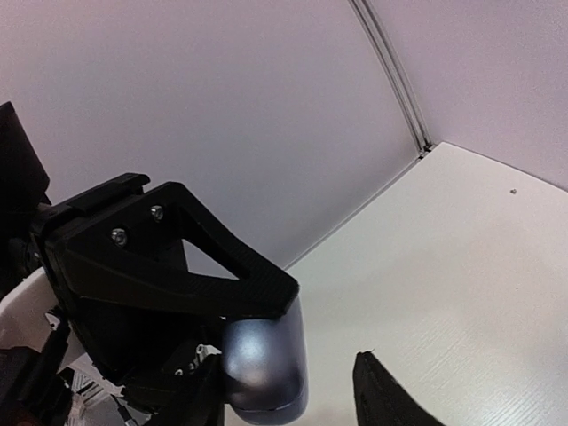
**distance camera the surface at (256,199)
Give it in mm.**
Maybe 613 mm.

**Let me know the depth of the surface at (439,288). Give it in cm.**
I'd estimate 40.4 cm.

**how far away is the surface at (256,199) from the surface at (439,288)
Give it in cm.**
It comes to 38.5 cm.

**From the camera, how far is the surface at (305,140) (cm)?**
I'd say 59.8 cm.

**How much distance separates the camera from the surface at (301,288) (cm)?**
Close to 56.8 cm.

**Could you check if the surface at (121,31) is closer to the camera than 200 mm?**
no

